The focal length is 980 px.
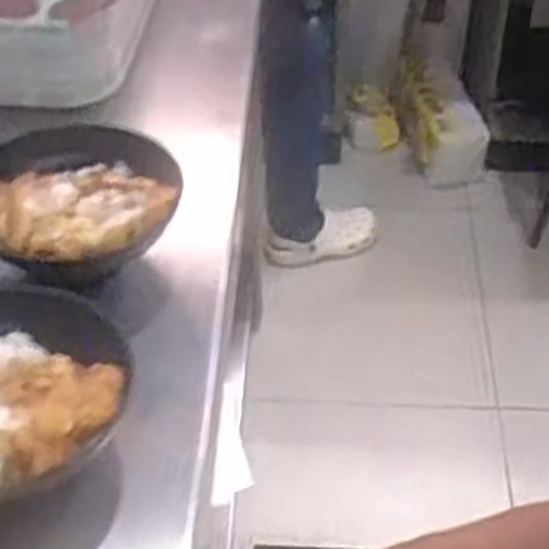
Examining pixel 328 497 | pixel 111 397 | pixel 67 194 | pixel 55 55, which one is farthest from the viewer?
pixel 328 497

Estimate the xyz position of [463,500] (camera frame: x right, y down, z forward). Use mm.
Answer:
(321, 385, 1628)

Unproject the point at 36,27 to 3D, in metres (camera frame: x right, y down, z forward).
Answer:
(-0.228, -0.235, 0.972)

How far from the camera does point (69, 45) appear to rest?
3.223 feet

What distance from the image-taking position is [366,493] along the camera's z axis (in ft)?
5.29

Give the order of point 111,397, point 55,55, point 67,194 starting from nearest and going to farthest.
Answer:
point 111,397 < point 67,194 < point 55,55

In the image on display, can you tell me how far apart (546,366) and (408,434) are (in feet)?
1.41

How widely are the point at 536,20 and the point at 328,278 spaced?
61.8cm

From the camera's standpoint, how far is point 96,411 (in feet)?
2.04

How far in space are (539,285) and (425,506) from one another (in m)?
0.58

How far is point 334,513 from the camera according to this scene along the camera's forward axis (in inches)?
62.14

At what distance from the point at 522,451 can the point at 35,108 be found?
1083mm

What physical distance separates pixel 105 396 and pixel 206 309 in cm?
82.6

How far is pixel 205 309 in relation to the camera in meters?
1.45

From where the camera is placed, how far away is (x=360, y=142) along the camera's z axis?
7.640 ft

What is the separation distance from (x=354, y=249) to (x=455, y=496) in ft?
1.97

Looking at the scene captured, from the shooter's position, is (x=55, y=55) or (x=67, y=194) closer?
(x=67, y=194)

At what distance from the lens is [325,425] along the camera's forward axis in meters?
1.68

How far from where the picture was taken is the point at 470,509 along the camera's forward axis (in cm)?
163.4

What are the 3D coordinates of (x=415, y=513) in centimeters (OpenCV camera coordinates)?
(23.8, 40.4, 161.3)

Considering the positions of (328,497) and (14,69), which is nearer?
(14,69)

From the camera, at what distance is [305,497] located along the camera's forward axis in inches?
62.15
